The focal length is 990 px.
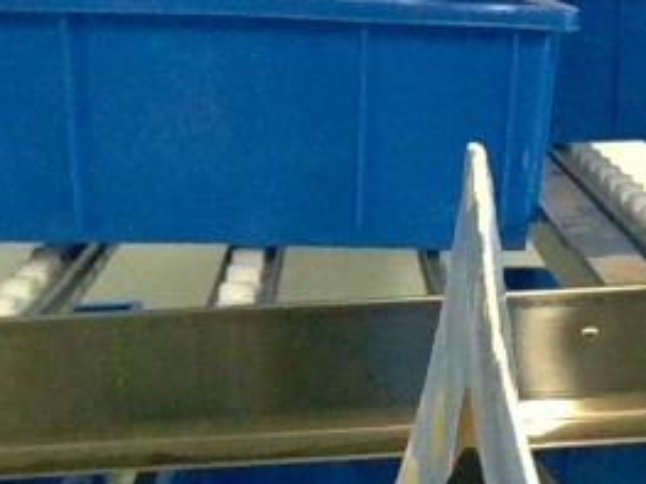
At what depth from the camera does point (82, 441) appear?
565mm

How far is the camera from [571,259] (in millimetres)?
695

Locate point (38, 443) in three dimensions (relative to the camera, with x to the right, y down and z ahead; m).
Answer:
(-0.159, 0.114, 0.567)

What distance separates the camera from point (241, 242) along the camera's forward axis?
2.294 feet

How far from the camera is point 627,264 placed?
653mm

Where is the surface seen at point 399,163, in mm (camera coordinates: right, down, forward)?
(53, -53, 674)

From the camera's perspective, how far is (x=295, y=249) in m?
0.69

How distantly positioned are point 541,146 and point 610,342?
179mm

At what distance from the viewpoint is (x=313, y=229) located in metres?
0.69

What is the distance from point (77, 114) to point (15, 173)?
63 millimetres

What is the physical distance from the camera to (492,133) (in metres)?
0.66

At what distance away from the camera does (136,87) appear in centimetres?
66.0

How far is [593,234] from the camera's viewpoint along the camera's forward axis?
0.79 meters

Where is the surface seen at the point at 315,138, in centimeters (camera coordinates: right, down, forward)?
(-0.3, -6.9, 66.8)
